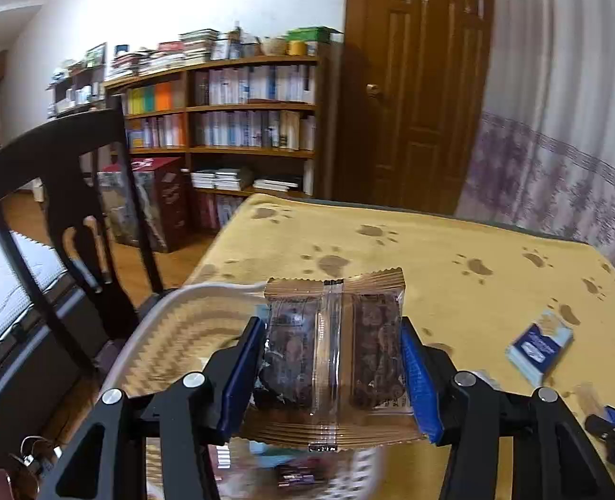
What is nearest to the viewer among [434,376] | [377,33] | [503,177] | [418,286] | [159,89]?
[434,376]

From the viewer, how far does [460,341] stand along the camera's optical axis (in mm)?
272

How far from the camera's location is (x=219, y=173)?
5.497 ft

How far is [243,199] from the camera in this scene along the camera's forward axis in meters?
1.757

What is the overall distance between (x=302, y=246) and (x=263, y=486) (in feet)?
0.980

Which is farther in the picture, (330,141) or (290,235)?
(330,141)

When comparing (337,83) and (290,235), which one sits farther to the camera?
(337,83)

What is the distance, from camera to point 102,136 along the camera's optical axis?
50.7 centimetres

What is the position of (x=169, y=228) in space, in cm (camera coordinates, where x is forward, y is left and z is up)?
(166.7, 85.9, 13.4)

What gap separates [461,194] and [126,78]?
7.410 ft

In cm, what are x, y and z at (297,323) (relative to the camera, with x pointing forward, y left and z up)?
(11.0, 0.4, -2.8)

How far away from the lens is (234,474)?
12.9 centimetres

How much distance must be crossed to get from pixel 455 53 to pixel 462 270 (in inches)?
58.69

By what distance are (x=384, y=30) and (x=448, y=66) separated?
1.326 ft

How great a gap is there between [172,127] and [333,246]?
174.0 cm

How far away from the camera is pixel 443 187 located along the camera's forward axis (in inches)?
62.74

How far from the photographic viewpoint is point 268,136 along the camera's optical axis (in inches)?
61.02

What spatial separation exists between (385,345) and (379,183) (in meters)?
1.704

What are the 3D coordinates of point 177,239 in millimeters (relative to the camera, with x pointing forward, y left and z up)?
(1767, 843, 70)

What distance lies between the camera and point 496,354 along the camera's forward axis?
0.253 metres

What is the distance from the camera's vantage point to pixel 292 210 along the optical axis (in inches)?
18.61

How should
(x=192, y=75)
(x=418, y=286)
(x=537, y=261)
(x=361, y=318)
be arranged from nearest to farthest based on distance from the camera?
1. (x=361, y=318)
2. (x=418, y=286)
3. (x=537, y=261)
4. (x=192, y=75)
